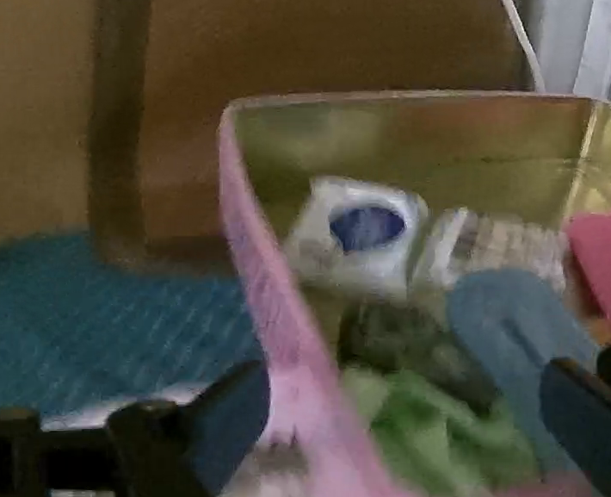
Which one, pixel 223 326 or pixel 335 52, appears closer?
pixel 223 326

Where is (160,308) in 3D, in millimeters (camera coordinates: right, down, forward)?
(-76, 31, 329)

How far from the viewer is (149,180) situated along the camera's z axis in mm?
428

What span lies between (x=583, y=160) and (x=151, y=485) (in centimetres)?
46.2

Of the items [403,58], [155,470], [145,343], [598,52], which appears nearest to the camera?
[155,470]

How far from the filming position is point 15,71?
0.372 metres

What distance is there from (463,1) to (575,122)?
131mm

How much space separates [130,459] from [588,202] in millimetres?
440

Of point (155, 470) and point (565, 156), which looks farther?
point (565, 156)

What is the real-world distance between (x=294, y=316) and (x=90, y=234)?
0.742 feet

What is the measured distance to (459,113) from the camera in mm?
424

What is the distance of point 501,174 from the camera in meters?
0.453

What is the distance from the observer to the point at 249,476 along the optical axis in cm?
23.9

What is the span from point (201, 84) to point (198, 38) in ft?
0.103

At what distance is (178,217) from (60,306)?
4.37 inches

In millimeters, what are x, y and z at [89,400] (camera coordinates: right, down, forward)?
(-98, 67, 270)

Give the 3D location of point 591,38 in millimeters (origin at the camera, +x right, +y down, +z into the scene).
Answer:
(265, -199, 535)

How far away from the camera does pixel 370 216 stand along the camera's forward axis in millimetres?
336

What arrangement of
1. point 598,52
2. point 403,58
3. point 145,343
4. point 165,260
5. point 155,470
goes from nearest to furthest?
1. point 155,470
2. point 145,343
3. point 165,260
4. point 403,58
5. point 598,52

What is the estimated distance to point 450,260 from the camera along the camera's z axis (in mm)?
326

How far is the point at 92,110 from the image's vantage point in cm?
40.6

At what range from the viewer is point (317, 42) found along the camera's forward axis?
0.435m
